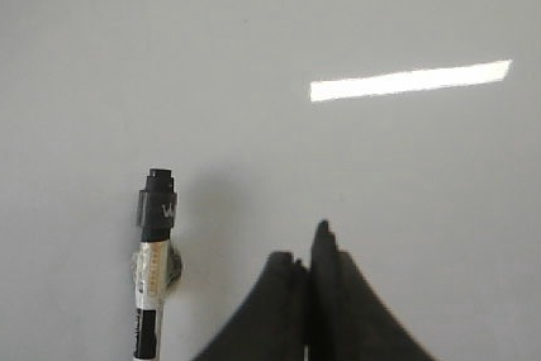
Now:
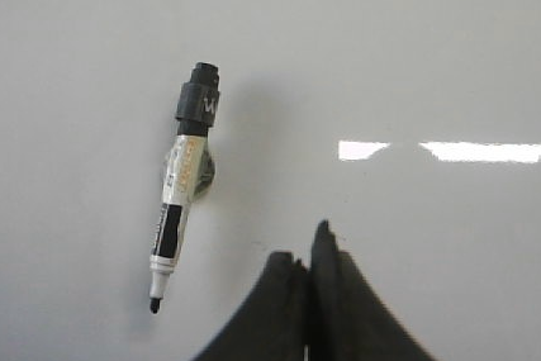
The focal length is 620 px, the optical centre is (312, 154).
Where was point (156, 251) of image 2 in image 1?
[137, 354]
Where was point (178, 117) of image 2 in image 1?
[139, 224]
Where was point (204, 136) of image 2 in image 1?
[167, 238]
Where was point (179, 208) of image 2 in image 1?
[152, 312]
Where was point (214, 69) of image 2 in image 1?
[168, 172]
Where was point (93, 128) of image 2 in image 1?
[58, 238]
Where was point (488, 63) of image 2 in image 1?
[430, 126]
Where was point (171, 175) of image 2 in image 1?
[141, 282]
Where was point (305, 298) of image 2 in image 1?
on the gripper
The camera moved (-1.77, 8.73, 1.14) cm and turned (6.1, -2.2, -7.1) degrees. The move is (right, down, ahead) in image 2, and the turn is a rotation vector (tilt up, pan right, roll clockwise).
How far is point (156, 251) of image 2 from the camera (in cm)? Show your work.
Same point in image 1: (137, 354)
Lens distortion: small
Corrected for the turn = (137, 354) rotated by (-6.1, 2.2, 7.1) degrees = (128, 404)
Parallax in y = 404 - 251 = 153 px
Pixels from centre = 404 - 154 = 250 px
Depth = (focal length · move down - pixels from centre · move ahead) / parallax = (620 · 8.73 - 250 · 1.14) / 153 = (5412.6 - 285) / 153 = 5127.6 / 153 = 33.5 cm
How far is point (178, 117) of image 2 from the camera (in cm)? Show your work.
Same point in image 1: (139, 224)
Lens distortion: small
Corrected for the turn = (139, 224) rotated by (-6.1, 2.2, 7.1) degrees = (150, 270)
Parallax in y = 270 - 117 = 153 px
Pixels from centre = 270 - 154 = 116 px
Depth = (focal length · move down - pixels from centre · move ahead) / parallax = (620 · 8.73 - 116 · 1.14) / 153 = (5412.6 - 132.24) / 153 = 5280.36 / 153 = 34.5 cm
